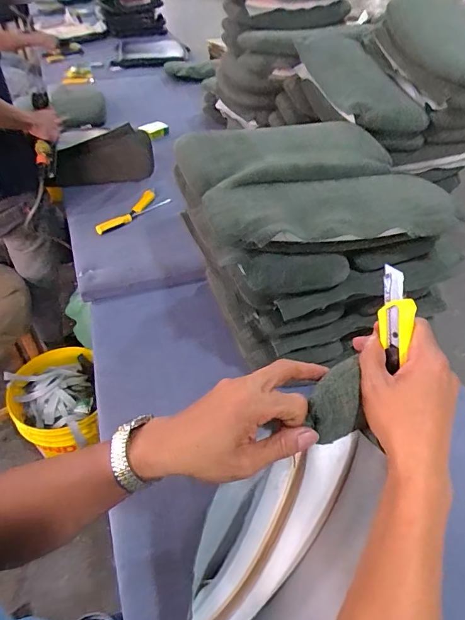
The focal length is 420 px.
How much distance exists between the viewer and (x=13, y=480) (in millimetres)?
366

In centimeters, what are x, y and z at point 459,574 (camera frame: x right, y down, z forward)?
(38.8, 45.3, 71.1)

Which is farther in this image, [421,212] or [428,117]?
[428,117]

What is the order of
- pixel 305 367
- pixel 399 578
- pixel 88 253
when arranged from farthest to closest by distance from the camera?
pixel 88 253 > pixel 305 367 > pixel 399 578

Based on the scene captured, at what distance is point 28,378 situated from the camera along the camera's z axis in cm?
141.2

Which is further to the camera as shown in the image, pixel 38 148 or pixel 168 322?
pixel 38 148

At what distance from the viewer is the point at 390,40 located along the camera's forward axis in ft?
3.861

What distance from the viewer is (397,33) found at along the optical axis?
117.3 centimetres

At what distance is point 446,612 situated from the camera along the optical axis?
26.63 inches

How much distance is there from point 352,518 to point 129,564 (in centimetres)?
44.1

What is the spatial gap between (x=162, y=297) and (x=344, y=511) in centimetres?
81.7

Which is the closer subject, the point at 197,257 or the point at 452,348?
the point at 197,257

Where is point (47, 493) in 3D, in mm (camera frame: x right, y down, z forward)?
(-161, 160, 362)

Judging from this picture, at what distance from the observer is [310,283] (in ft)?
2.264

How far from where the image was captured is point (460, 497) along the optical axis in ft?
2.594

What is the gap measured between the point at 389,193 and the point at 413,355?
20.40 inches

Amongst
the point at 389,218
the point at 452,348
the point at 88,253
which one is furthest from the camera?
the point at 452,348

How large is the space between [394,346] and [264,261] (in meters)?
0.329

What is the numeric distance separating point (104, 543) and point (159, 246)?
3.258 ft

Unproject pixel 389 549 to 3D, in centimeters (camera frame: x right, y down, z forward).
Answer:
(10.5, 16.0, 27.7)

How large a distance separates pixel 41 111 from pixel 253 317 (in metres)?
0.973

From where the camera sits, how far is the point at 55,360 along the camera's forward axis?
1.504 meters

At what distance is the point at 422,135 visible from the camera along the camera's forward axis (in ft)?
3.437
